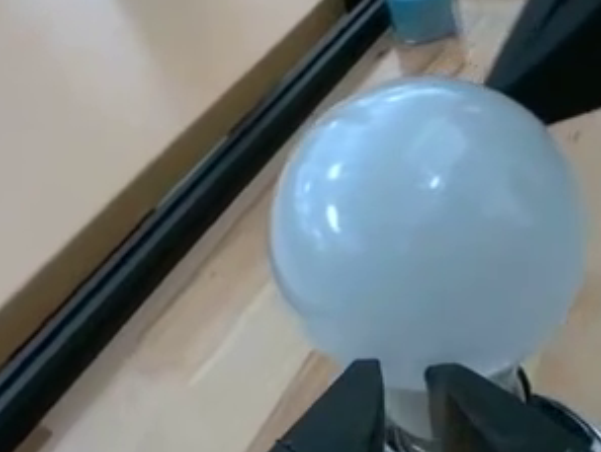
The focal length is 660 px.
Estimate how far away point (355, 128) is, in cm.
12.2
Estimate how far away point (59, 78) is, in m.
0.566
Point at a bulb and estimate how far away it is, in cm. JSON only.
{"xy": [427, 207], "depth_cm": 11.2}
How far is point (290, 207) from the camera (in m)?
0.124
